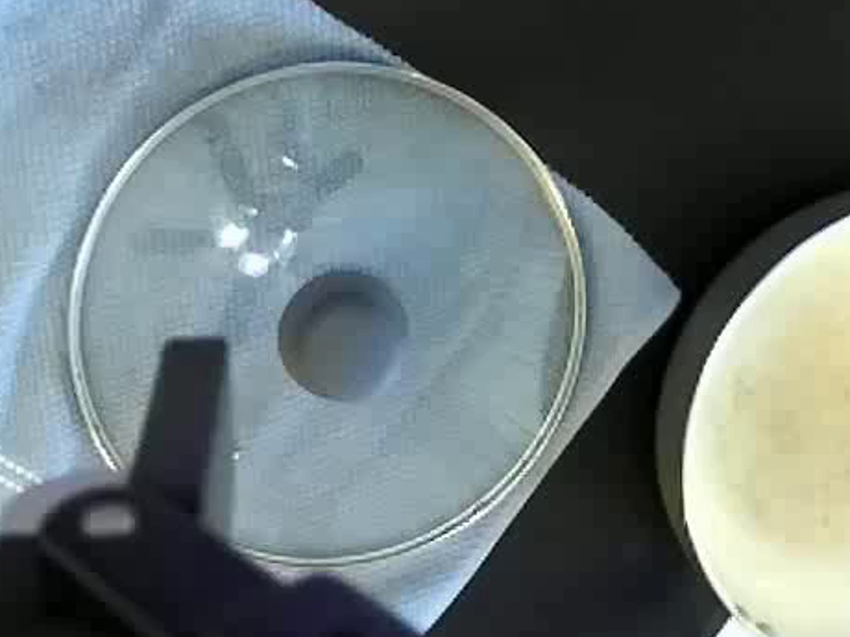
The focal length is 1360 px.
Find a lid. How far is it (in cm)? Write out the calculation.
Position in the image: (329, 228)
Edge pixels: (120, 172), (543, 446)
Size in pixels = √((543 - 120)² + (446 - 172)²) = 504 px
Actual size ≈ 26.3 cm
Depth = focal length · actual size / size in pixels = 1360 · 26.3 / 504 = 71.0 cm
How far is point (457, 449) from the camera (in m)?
0.716
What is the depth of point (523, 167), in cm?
69.3
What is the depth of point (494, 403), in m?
0.715
